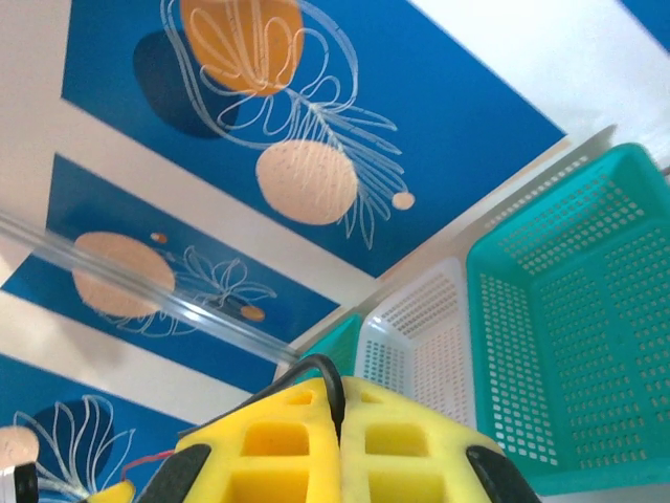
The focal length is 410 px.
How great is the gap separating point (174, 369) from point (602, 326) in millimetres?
825

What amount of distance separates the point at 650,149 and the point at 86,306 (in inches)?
41.16

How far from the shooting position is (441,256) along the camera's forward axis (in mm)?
739

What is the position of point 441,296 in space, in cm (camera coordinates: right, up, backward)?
(19.0, -7.8, -72.2)

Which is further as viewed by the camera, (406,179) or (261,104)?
(406,179)

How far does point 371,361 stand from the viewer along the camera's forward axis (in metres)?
0.764

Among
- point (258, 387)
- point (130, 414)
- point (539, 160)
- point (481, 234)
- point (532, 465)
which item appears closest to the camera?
point (532, 465)

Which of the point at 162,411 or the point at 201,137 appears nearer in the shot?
the point at 201,137

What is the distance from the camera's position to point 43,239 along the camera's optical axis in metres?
0.883

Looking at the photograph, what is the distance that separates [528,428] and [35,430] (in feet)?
2.687

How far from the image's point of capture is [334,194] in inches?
26.70

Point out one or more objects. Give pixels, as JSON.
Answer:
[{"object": "black cable", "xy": [319, 367]}]

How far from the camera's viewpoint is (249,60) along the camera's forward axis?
536 mm

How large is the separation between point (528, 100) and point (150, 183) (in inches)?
24.31

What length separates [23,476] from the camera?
41.0 cm

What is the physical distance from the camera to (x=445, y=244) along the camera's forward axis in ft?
2.354

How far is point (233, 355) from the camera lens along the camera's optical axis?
3.337 feet

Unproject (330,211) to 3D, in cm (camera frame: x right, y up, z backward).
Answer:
(-0.4, 6.9, -70.6)
